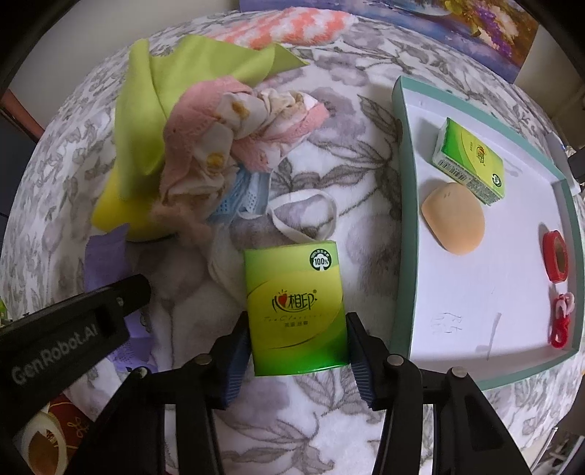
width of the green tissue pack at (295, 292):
4 cm.
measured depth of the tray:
12 cm.
